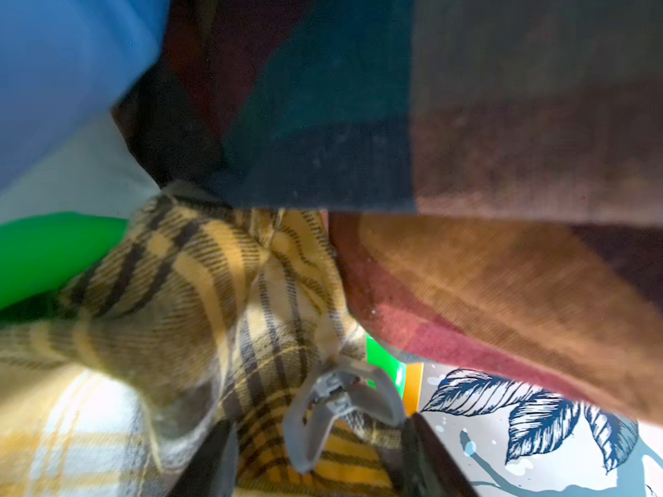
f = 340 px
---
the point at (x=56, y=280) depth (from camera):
8 centimetres
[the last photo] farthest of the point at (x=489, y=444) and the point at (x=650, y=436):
the point at (x=489, y=444)
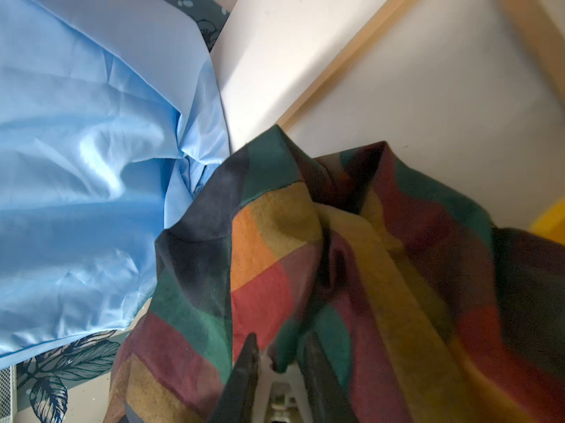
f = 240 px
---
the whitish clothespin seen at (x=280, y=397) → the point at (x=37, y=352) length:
39 centimetres
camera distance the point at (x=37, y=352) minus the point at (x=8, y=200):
5 centimetres
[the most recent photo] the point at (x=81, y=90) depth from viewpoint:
22 centimetres
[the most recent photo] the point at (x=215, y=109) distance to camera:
40 centimetres
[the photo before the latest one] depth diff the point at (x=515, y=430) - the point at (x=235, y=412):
52 centimetres
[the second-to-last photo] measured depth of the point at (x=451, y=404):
71 centimetres
